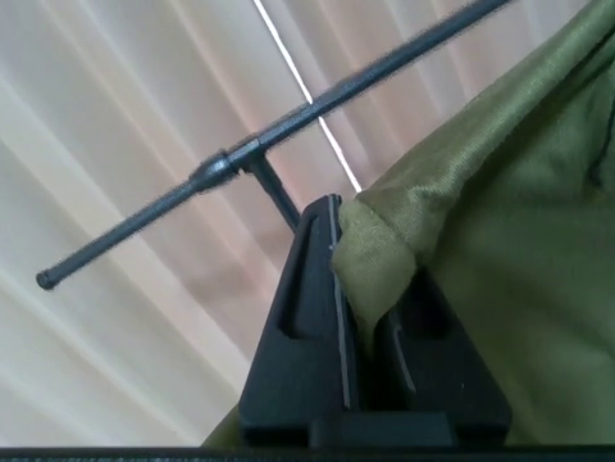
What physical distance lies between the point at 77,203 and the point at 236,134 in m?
0.297

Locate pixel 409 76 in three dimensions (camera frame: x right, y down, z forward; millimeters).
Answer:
(163, -248, 667)

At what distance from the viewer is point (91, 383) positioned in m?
0.887

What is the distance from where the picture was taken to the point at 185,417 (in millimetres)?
957

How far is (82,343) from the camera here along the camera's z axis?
0.838 meters

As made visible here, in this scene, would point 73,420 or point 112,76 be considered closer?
point 112,76

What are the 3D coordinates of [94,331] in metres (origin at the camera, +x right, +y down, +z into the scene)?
(-0.421, 0.198, 0.830)

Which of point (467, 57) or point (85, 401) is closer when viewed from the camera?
point (467, 57)

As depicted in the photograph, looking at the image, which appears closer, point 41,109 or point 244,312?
point 41,109

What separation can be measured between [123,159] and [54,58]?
0.554 feet

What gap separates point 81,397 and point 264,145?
779 mm

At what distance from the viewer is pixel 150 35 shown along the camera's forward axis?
0.608 metres

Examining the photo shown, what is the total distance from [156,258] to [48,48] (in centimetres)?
36.7

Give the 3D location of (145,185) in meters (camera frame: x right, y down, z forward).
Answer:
(-0.273, -0.077, 0.710)

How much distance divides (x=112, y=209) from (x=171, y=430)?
1.855 ft

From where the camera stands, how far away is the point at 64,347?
0.843 metres

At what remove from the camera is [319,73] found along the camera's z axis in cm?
65.0

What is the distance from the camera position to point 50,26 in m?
0.594

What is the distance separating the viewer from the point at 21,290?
78.5cm

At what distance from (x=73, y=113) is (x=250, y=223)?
32.5 cm

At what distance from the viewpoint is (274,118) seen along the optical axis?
2.245 feet
